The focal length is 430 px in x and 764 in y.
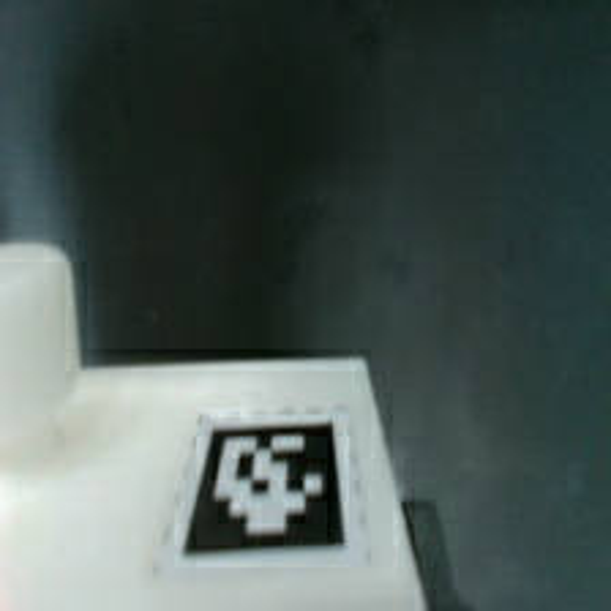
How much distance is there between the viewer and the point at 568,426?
14.2 cm

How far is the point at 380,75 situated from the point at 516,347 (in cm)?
6.5

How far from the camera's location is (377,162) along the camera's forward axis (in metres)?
0.125

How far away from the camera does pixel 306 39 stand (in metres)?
0.118

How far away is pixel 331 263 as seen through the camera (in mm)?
130

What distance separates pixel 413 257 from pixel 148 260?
0.080 m

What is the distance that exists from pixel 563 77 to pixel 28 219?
0.155 metres

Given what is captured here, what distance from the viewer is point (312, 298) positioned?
0.434ft

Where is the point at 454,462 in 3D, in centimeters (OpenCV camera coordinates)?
(4.8, 3.0, 14.4)

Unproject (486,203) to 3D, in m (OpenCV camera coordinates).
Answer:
(0.052, -0.016, 0.128)

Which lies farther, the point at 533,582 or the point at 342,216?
the point at 533,582

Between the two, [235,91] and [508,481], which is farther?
[508,481]

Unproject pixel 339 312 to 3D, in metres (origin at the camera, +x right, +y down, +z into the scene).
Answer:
(0.009, 0.002, 0.133)

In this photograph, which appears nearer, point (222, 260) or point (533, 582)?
point (222, 260)

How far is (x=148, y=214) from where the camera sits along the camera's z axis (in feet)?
0.415

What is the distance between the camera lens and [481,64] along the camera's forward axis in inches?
4.75

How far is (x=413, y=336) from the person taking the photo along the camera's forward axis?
135 mm

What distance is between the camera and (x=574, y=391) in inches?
5.50

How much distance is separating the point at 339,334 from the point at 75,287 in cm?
8.0

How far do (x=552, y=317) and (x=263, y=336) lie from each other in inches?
3.55

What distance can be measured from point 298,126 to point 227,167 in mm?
22
